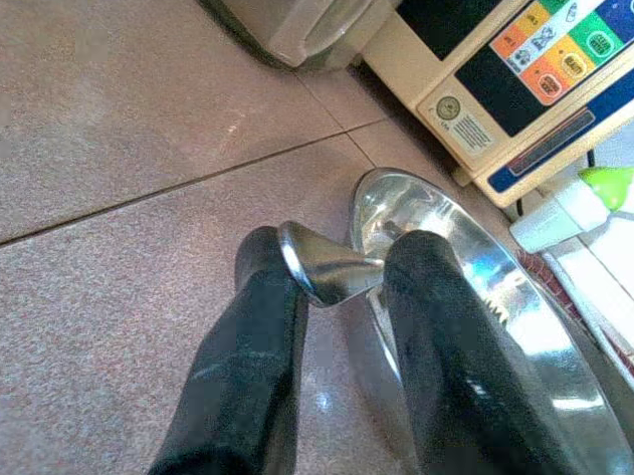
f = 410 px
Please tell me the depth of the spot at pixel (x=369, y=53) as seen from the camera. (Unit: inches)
13.6 in

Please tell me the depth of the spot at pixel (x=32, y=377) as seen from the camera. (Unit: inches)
3.4 in

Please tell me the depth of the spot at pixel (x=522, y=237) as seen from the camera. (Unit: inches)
16.2 in

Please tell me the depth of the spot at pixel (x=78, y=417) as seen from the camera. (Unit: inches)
3.5 in

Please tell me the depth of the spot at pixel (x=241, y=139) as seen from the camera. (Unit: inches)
7.5 in

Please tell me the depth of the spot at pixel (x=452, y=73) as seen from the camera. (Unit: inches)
12.8 in

